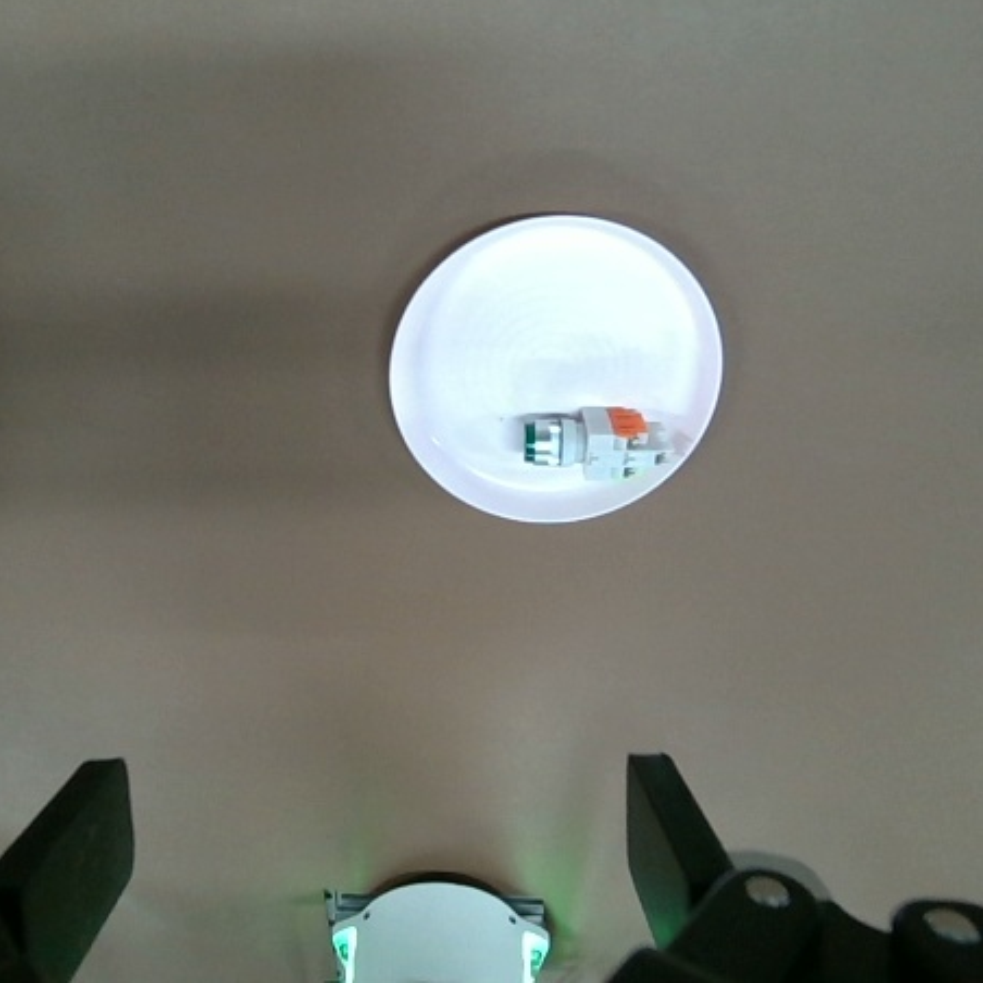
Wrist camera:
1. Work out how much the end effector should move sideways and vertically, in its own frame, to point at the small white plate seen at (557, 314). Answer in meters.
right: 0.082 m, then up: 0.107 m
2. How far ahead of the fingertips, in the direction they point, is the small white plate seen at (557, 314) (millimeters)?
319 mm
